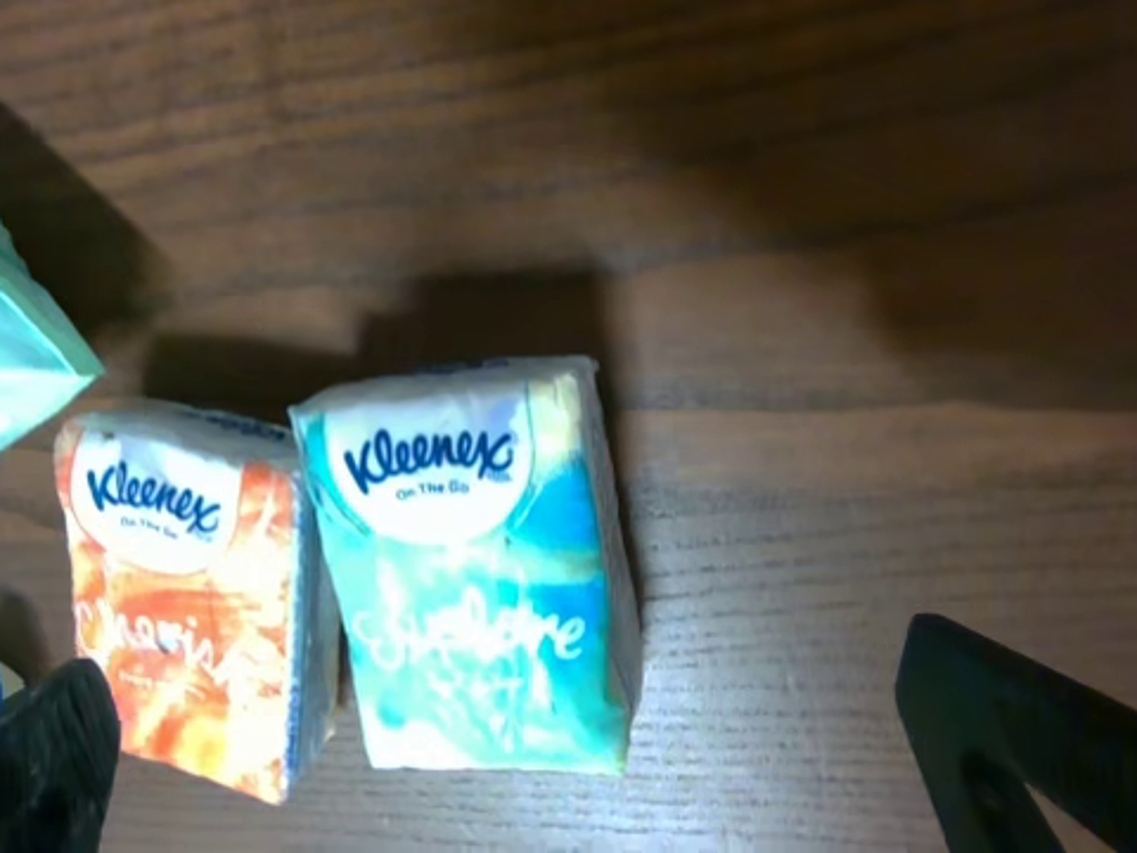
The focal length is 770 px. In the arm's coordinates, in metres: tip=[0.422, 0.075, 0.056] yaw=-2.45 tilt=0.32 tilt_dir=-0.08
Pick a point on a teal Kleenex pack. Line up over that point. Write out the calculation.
Teal Kleenex pack: at (479, 569)
Going straight down, the gripper lands at: (530, 592)
Gap right in the image ≈ -0.009 m
Gap up in the image ≈ 0.003 m
Image right, in the arm's axes = (cos(yaw), sin(yaw)) = (cos(-2.45), sin(-2.45)) = (-0.770, -0.638)
Image up, in the arm's axes = (-sin(yaw), cos(yaw)) = (0.638, -0.770)
Move = gap right · image right + gap up · image up = -0.009 · (-0.770, -0.638) + 0.003 · (0.638, -0.770) = (0.009, 0.003) m
Target = tip + move = (0.422, 0.075) + (0.009, 0.003) = (0.431, 0.078) m
Length of the move = √(0.009² + 0.003²) = 0.009 m
Lined up before moving (within 0.02 m)? 0.009 < 0.02, so yes
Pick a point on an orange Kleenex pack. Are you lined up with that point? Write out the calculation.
Orange Kleenex pack: at (183, 591)
Going straight down, the gripper lands at: (530, 592)
Gap right in the image ≈ -0.067 m
Gap up in the image ≈ -0.007 m
Image right, in the arm's axes = (cos(yaw), sin(yaw)) = (cos(-2.45), sin(-2.45)) = (-0.770, -0.638)
Image up, in the arm's axes = (-sin(yaw), cos(yaw)) = (0.638, -0.770)
Move = gap right · image right + gap up · image up = -0.067 · (-0.770, -0.638) + (-0.007) · (0.638, -0.770) = (0.047, 0.048) m
Target = tip + move = (0.422, 0.075) + (0.047, 0.048) = (0.469, 0.123) m
Length of the move = √(0.047² + 0.048²) = 0.067 m
Lined up (within 0.02 m)? 0.067 ≥ 0.02, so no
